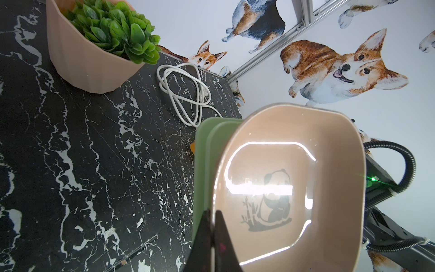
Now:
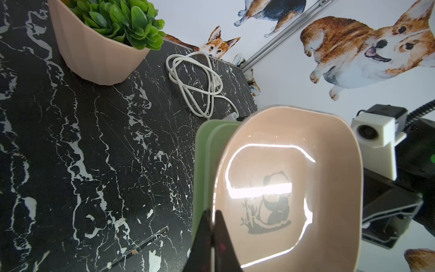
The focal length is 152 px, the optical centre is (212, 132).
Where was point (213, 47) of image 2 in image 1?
[201, 59]
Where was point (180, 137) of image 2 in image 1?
[169, 146]
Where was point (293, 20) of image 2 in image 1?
[274, 40]
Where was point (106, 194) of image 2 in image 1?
[95, 204]
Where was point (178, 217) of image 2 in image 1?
[167, 226]
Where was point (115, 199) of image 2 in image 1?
[105, 208]
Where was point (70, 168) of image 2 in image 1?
[58, 178]
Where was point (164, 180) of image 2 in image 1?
[153, 188]
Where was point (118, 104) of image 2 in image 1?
[109, 113]
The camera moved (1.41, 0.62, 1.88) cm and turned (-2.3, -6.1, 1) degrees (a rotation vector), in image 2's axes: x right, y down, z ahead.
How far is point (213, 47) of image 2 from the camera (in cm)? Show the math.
In image 1: (201, 59)
Lens distortion: small, but non-square pixels can throw off triangulation
Depth by eye: about 62.0 cm
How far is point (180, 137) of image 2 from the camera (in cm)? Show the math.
In image 1: (169, 146)
Lens distortion: small
With the camera's turn undone = (169, 146) rotated by (2.3, 6.1, -1) degrees = (186, 140)
Shift in x = 186 - 180 = 6 px, too small to triangulate
Depth by eye: about 37.4 cm
